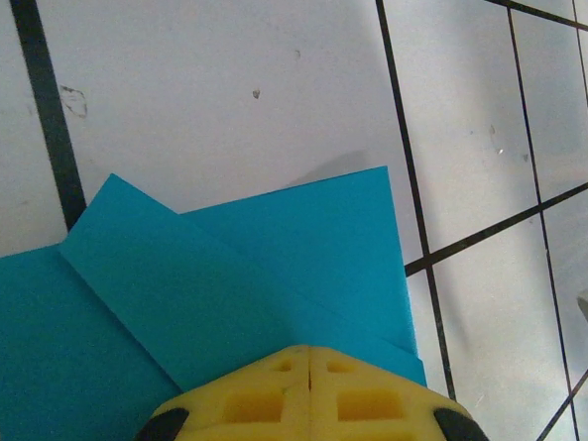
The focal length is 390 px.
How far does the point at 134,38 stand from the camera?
3.10 inches

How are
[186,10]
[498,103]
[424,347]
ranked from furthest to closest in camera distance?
[498,103] → [424,347] → [186,10]

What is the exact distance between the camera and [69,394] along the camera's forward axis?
0.218 feet

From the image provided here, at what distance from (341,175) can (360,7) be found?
59 millimetres

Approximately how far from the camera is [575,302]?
0.212 meters

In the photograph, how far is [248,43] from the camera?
0.312ft

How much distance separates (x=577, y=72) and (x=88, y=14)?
278 mm

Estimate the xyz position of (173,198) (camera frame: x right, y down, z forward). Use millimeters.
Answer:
(-25, -4, 81)

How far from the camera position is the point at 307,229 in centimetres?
9.5

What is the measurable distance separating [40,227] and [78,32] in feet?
0.120

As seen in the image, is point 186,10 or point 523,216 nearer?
point 186,10

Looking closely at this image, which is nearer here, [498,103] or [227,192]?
[227,192]

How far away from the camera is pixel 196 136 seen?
0.085m

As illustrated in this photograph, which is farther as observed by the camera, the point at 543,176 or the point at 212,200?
the point at 543,176

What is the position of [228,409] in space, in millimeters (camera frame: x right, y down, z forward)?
(-12, 34, 69)

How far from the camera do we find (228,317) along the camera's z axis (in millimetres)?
81

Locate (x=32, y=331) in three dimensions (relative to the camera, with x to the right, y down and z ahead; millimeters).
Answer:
(-43, 18, 64)

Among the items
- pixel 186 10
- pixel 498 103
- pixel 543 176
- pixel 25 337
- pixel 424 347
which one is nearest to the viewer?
pixel 25 337

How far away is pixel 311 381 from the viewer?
0.073 metres

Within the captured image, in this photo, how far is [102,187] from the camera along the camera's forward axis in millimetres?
71

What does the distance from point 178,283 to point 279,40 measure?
0.217 feet

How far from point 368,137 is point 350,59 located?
0.077 feet

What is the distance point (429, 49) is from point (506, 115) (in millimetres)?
60
